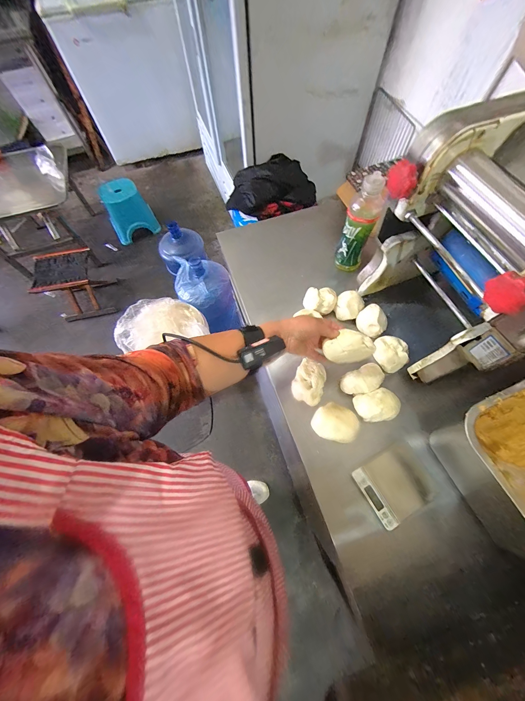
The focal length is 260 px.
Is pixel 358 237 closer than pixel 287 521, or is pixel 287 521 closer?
pixel 358 237

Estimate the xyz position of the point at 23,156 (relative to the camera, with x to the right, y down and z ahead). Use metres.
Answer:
(-1.329, -1.078, 1.418)

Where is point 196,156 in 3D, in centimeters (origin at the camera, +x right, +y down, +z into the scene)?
(-56.7, -166.1, 218.5)

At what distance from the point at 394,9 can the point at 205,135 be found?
1.441 metres

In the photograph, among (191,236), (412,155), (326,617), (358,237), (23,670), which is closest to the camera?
(23,670)

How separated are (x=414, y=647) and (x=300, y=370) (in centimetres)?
45.1

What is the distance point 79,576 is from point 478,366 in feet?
1.639

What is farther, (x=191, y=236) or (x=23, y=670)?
(x=191, y=236)

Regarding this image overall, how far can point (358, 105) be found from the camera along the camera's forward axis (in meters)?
1.065

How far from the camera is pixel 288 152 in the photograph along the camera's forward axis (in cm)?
115.8

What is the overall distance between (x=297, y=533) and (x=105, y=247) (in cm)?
201.8

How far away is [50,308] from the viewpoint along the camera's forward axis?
171.7 cm

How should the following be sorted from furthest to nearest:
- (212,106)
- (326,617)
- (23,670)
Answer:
(212,106) → (326,617) → (23,670)

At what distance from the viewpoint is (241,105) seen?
92.2cm

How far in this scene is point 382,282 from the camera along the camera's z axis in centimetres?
59.9

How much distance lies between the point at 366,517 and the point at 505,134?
604mm

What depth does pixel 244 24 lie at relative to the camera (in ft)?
2.539

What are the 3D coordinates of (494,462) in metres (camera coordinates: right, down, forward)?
(0.320, 0.155, 0.352)

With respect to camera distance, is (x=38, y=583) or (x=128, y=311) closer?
(x=38, y=583)

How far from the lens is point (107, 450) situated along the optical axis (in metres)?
0.190

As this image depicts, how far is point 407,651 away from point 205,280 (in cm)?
119.9

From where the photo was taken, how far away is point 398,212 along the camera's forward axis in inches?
16.53

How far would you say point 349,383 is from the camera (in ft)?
1.739
